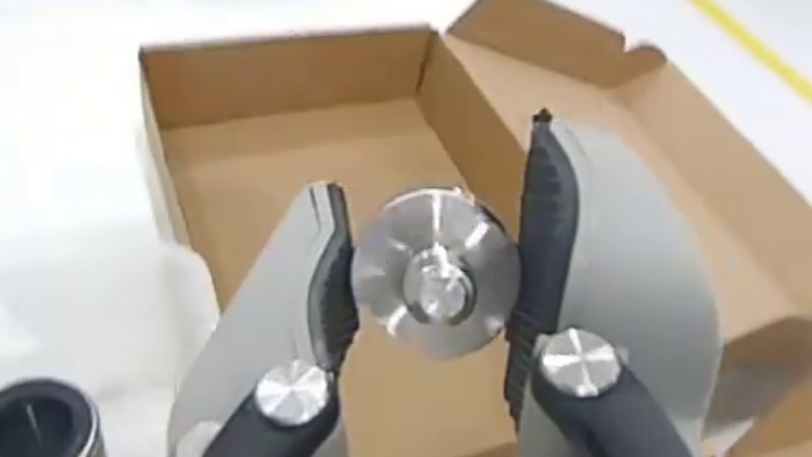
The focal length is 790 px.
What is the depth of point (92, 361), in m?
0.376
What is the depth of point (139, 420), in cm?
39.0
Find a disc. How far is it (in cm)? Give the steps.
Pixel: (436, 264)
Opposite edges: (376, 218), (501, 331)
Span in the image = sqrt((501 - 376)^2 + (331 - 218)^2) = 169 px
True span: about 2.4 cm
Distance = focal length * true span / span in the image = 790 * 2.4 / 169 = 11.2 cm
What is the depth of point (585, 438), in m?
0.084
